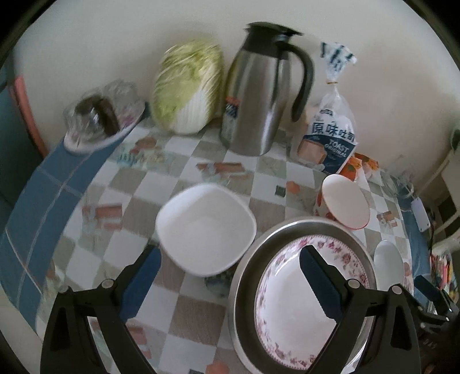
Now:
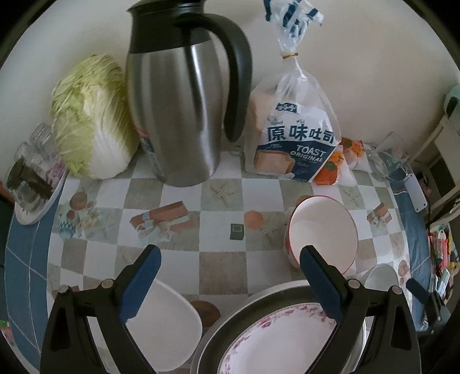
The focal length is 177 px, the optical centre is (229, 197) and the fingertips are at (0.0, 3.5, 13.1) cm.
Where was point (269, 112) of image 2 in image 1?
[315, 113]
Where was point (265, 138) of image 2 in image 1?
[310, 130]
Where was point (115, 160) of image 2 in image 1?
[198, 119]
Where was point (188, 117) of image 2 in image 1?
[264, 105]
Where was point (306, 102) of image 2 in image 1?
[338, 112]
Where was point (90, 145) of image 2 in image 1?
[189, 97]
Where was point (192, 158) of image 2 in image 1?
[256, 135]
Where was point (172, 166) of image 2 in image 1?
[239, 137]
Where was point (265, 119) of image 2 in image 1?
[312, 117]
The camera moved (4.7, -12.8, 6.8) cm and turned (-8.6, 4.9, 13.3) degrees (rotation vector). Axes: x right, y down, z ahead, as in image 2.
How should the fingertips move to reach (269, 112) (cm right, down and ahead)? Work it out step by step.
In image 1: (315, 113)
Lens distortion: too large to triangulate
Depth by eye ≈ 19.4 cm
Right of the camera ≈ 5.0 cm
Down from the camera ≈ -10.4 cm
Offset = (right, down, depth) − fingertips = (5.0, -10.4, 19.4) − (0.0, 3.5, 13.1) = (5.0, -13.9, 6.3) cm
Between the fingers? no
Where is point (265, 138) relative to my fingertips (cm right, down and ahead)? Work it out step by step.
In image 1: (310, 130)
Lens distortion: too large to triangulate
Depth by eye ≈ 22.0 cm
Right of the camera ≈ 4.8 cm
Down from the camera ≈ -7.8 cm
Offset = (right, down, depth) − fingertips = (4.8, -7.8, 22.0) − (0.0, 3.5, 13.1) = (4.8, -11.3, 8.9) cm
Between the fingers? no
